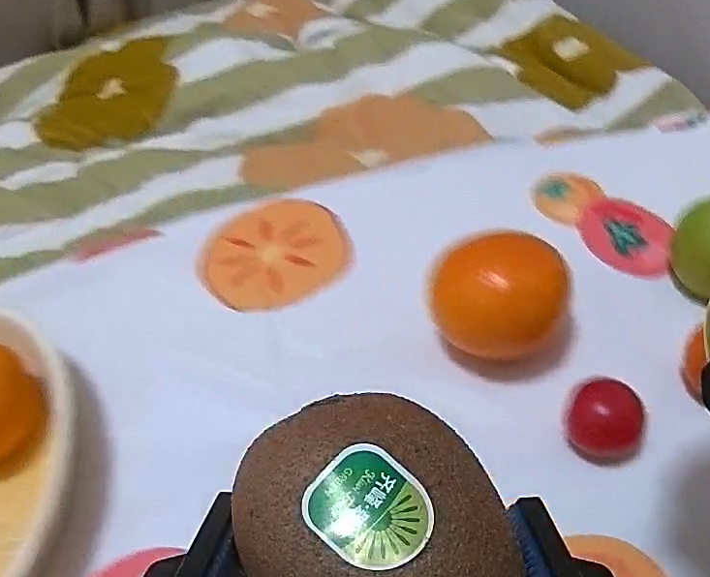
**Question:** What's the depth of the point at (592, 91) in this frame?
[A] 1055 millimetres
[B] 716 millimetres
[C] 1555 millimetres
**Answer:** [B]

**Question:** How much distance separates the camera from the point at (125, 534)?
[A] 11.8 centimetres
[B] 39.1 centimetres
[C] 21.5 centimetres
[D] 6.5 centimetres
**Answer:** [C]

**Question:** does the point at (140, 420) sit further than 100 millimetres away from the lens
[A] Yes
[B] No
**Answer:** [A]

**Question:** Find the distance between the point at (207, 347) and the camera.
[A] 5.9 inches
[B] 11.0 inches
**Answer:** [B]

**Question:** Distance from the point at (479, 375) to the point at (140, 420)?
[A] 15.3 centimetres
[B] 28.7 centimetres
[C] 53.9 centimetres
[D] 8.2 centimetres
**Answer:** [A]

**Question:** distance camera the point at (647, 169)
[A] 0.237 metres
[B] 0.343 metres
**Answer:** [B]

